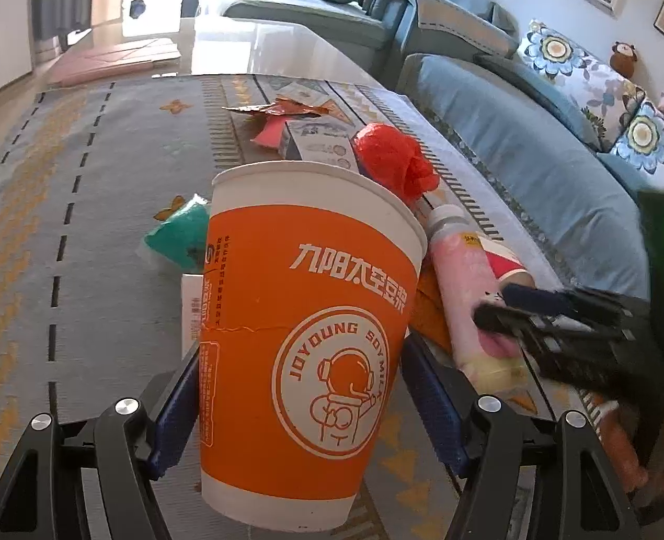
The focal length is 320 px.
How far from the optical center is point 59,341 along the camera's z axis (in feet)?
0.49

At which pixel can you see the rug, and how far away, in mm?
(47,237), 185 mm

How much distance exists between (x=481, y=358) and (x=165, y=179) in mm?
297

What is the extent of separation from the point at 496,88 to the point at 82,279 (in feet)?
4.04

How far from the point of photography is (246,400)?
7.7 centimetres

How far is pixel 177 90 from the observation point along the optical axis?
36.8 cm

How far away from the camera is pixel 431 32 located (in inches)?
39.10

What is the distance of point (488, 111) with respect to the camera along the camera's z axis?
0.87 metres

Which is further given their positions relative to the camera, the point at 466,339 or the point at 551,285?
the point at 551,285

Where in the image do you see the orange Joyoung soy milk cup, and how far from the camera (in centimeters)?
(304, 348), 8.0 centimeters

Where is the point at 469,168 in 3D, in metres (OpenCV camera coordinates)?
(0.215, -0.154, 0.449)

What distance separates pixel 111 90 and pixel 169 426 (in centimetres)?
49.3

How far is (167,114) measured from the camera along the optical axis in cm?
32.4

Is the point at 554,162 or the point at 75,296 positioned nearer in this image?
the point at 75,296

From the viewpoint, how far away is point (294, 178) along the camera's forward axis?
0.281ft

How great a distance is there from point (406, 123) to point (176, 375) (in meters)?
0.51

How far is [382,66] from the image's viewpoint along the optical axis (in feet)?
4.06

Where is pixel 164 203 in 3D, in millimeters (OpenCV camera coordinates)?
(-142, -56, 243)

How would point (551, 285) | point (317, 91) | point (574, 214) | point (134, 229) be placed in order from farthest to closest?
point (574, 214) > point (317, 91) > point (551, 285) > point (134, 229)
